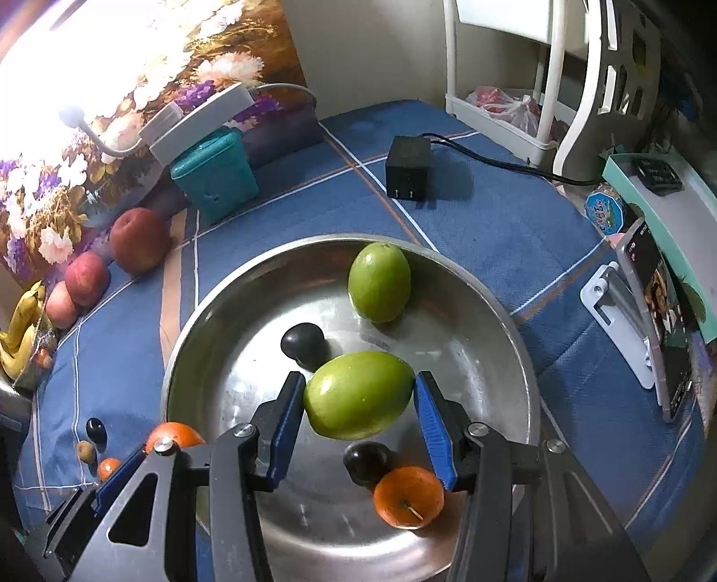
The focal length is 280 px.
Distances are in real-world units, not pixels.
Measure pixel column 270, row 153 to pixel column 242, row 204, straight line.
Roughly 0.094 m in a straight line.
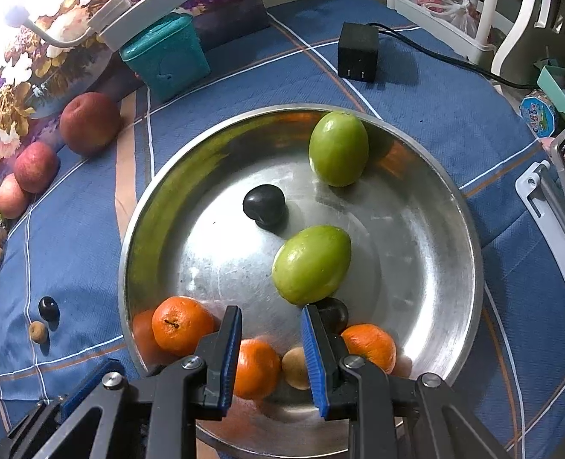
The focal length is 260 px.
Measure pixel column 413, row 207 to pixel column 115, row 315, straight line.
Roughly 0.246 m in a straight line.
